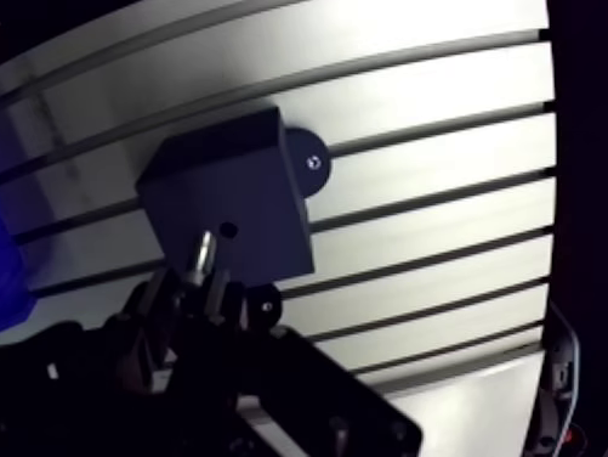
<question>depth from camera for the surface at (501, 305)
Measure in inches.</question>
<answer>Depth: 14.4 in.</answer>
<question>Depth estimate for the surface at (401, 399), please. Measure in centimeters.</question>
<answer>40.2 cm or so.</answer>
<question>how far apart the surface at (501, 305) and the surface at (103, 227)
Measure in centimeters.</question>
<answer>roughly 32.0 cm</answer>
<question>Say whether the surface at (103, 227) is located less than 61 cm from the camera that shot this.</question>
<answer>Yes</answer>
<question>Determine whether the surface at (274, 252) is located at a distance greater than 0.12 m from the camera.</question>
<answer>Yes</answer>
